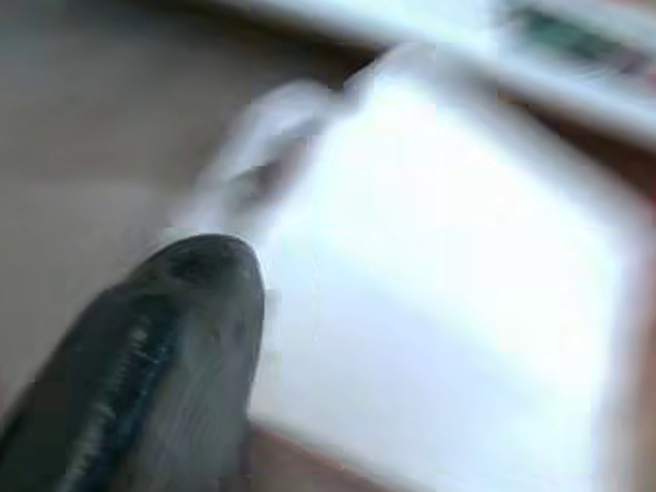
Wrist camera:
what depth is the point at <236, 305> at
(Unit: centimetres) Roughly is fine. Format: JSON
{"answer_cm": 9}

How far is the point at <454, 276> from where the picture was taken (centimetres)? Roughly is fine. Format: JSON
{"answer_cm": 14}

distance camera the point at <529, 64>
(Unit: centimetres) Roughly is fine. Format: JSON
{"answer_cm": 19}

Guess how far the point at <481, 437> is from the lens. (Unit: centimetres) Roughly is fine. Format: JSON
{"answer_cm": 12}

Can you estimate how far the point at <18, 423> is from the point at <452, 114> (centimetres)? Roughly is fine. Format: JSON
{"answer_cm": 13}

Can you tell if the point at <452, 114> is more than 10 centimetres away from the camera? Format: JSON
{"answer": true}

